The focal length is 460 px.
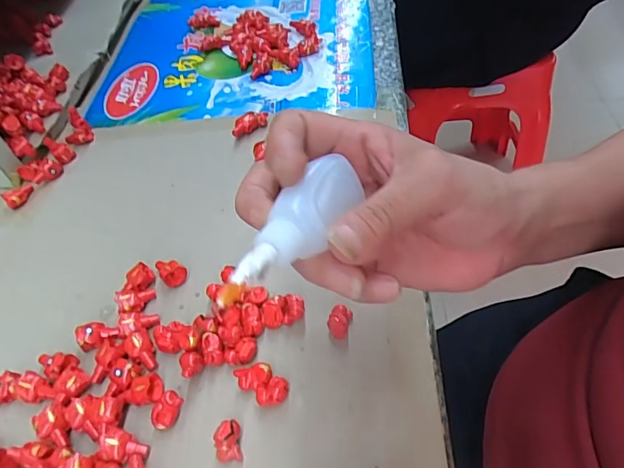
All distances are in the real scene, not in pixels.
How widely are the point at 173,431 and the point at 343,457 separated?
3.81 inches

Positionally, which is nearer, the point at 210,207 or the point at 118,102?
the point at 210,207

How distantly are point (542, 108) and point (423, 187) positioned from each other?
0.934 m

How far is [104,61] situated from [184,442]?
17.26 inches

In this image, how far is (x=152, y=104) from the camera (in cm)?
46.2

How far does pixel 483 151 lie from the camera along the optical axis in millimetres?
1363

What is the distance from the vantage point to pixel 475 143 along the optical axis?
4.490 feet

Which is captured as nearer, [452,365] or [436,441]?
[436,441]

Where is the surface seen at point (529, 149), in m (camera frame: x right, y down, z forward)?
(0.506, -0.196, 1.064)

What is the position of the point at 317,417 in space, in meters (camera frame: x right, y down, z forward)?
(0.003, 0.102, 0.255)

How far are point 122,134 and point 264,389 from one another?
299 millimetres

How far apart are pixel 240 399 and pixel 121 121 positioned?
31.8 cm

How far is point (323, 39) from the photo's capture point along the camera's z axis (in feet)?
1.617

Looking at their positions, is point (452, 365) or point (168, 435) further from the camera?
point (452, 365)

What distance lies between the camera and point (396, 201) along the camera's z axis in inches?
7.16

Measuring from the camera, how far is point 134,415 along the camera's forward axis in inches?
10.43

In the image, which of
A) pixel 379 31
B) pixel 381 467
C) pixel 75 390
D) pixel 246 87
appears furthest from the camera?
pixel 379 31

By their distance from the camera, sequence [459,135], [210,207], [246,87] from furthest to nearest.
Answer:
[459,135] > [246,87] > [210,207]

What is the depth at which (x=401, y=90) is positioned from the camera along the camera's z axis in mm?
449

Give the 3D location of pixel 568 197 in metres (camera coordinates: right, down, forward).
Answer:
(0.136, -0.019, 0.242)

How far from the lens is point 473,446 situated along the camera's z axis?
362mm

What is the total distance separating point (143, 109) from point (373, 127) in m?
0.325

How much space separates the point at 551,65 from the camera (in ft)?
2.821
